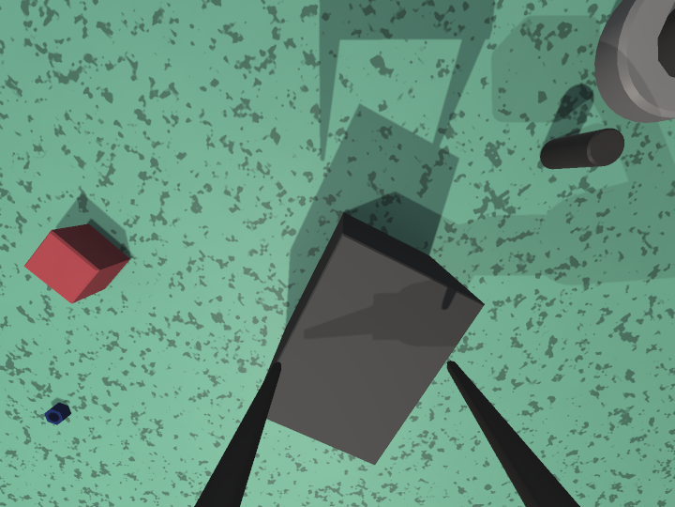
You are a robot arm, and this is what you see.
* **sensor-to-block at (76,262) distance:** 20.6 cm.
* **the cylinder at (583,149) vs the nut at (57,413) nearer:** The cylinder.
* **the box at (367,340) depth from viewpoint:** 14.6 cm.
* **farther one between the spot at (177,232) and the spot at (276,416):** The spot at (177,232).
